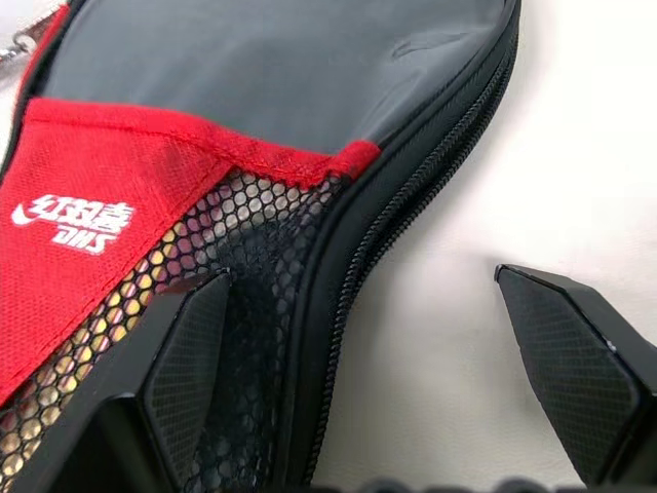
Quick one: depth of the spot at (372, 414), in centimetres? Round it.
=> Approximately 10 centimetres
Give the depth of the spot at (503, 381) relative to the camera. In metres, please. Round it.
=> Approximately 0.10 metres
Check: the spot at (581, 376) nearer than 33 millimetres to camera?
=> No
